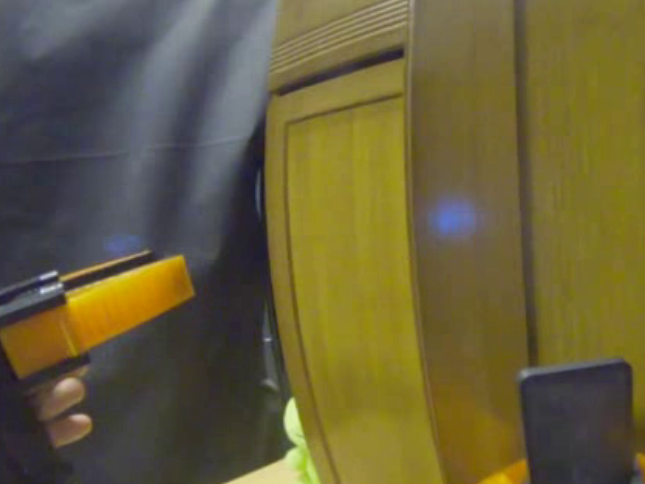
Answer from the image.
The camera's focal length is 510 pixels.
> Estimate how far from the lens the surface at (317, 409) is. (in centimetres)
51.6 cm
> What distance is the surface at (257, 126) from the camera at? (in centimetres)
96.1 cm
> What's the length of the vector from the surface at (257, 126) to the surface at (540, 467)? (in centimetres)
92.9 cm
